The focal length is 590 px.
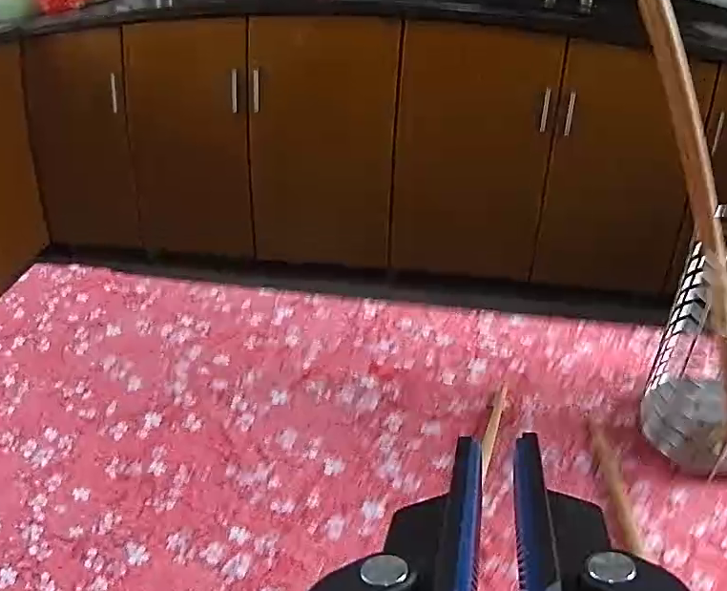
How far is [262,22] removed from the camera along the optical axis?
50.69 inches

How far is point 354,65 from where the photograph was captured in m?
1.307

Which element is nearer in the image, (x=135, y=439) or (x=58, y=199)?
(x=135, y=439)

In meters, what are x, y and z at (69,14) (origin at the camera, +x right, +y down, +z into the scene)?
(-0.936, -0.820, 1.476)

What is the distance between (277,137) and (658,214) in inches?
39.01

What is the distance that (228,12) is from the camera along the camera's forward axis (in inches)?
50.84

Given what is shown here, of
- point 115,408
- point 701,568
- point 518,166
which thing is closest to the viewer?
point 701,568

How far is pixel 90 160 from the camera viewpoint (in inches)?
61.96

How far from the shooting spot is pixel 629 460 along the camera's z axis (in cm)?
29.6

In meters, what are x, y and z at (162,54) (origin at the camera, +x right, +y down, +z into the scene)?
(-0.543, -0.603, 1.370)

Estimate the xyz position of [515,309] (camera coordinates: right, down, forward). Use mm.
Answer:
(395, 37, 1497)

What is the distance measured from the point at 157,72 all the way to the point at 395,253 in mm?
805

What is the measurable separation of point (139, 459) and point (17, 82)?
1.634 m

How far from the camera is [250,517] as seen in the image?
0.901ft

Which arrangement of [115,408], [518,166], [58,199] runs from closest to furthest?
1. [115,408]
2. [518,166]
3. [58,199]

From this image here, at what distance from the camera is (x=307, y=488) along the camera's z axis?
0.957 feet

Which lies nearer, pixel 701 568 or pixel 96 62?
pixel 701 568

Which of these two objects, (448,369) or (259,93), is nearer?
(448,369)

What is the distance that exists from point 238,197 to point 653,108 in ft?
3.534

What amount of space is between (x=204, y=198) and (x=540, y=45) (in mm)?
952

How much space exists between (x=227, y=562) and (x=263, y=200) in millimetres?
1361

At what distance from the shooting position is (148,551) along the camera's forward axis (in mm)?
255

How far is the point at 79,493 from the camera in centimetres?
28.2
